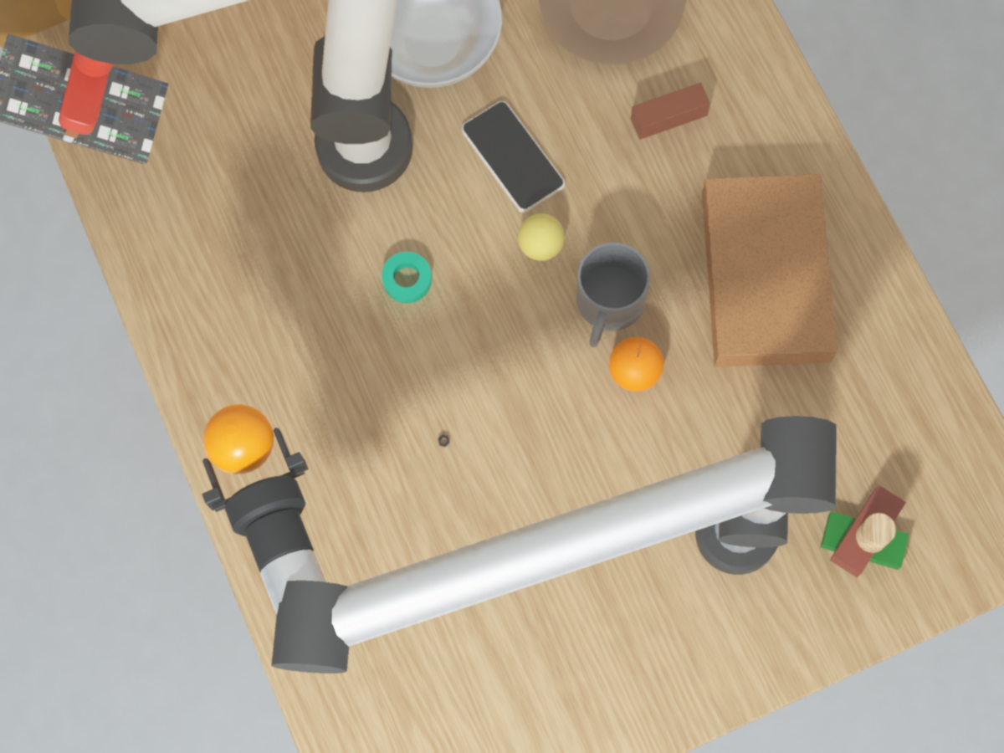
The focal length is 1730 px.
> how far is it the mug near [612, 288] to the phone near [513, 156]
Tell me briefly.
Roughly 0.7 ft.
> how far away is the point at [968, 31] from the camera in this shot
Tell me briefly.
Roughly 10.6 ft.
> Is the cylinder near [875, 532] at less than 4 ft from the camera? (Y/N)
N
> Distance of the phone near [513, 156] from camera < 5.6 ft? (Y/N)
N
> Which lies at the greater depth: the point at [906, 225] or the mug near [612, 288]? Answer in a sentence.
The point at [906, 225] is the farther one.
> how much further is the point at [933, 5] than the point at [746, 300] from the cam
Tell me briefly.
4.0 ft.
